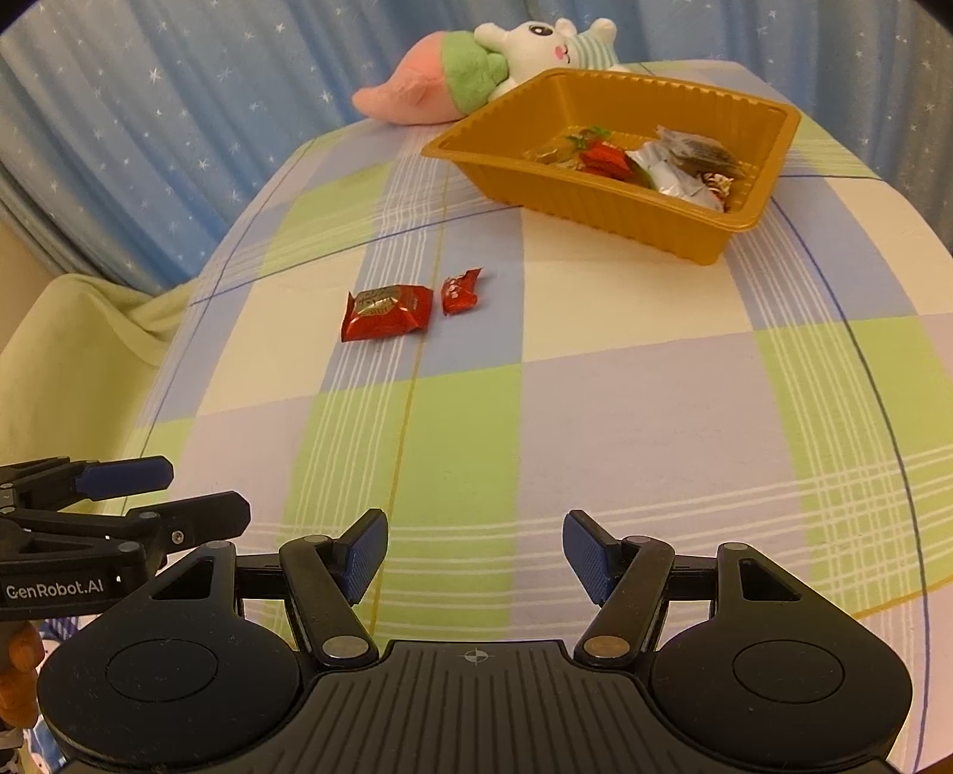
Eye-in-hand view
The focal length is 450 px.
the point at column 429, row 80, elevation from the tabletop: 3.2in
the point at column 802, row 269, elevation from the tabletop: 0.0in
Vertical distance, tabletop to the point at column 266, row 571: 5.7in
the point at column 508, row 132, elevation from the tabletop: 1.5in
